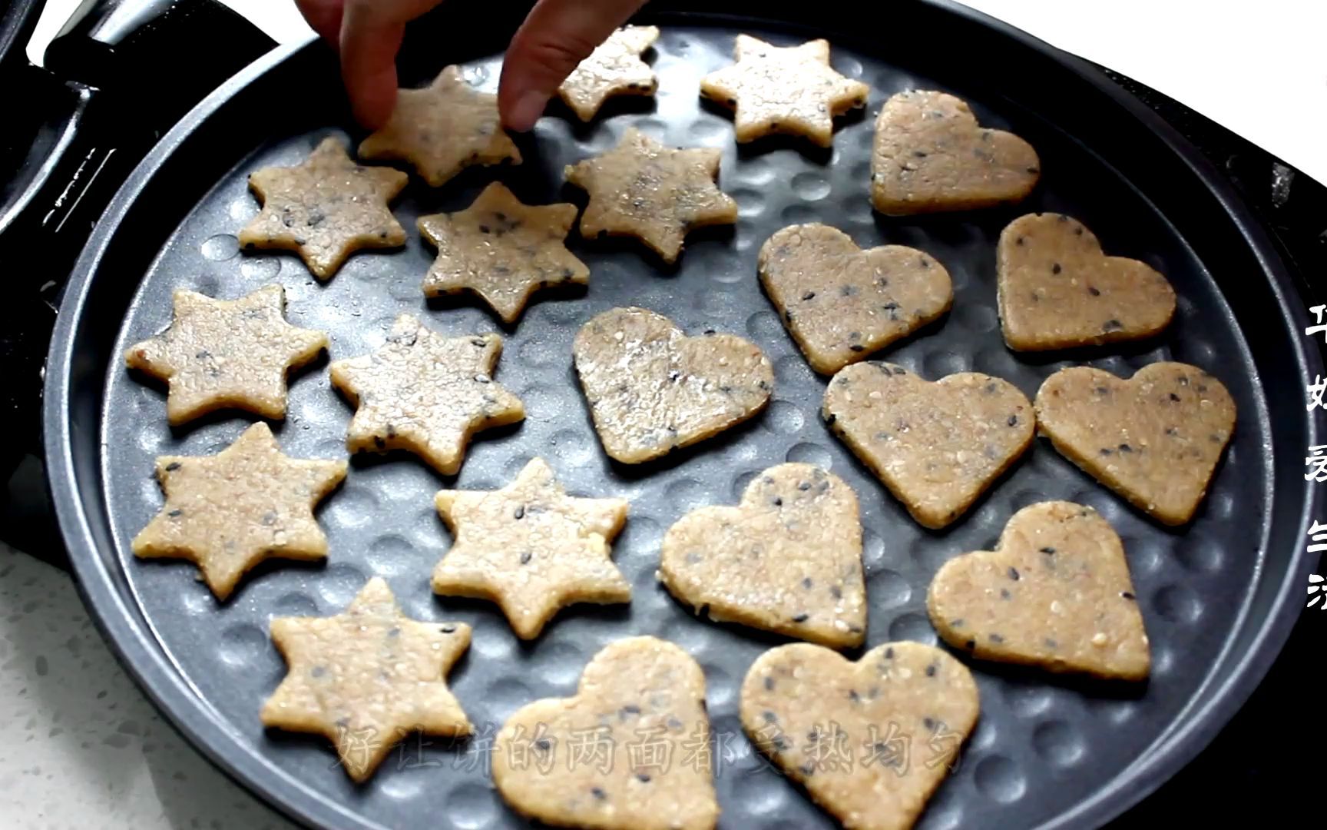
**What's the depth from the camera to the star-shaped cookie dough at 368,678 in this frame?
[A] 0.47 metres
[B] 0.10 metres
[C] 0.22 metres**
[A] 0.47 metres

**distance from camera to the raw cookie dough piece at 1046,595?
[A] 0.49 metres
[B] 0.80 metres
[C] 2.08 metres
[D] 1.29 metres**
[A] 0.49 metres

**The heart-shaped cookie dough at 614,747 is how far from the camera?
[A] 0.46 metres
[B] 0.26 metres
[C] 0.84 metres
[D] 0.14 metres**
[A] 0.46 metres

